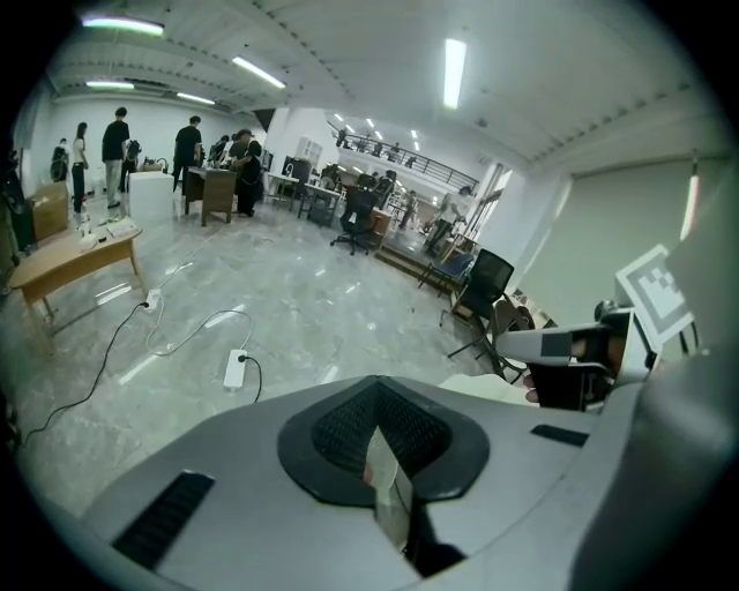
The camera depth at the point at [450, 360] is 1.4 metres.
Measured from the camera, the point at [295, 311] is 1.2 metres away.
The distance separating the point at [438, 144] and the point at [295, 311] is roughly 6.7 metres.
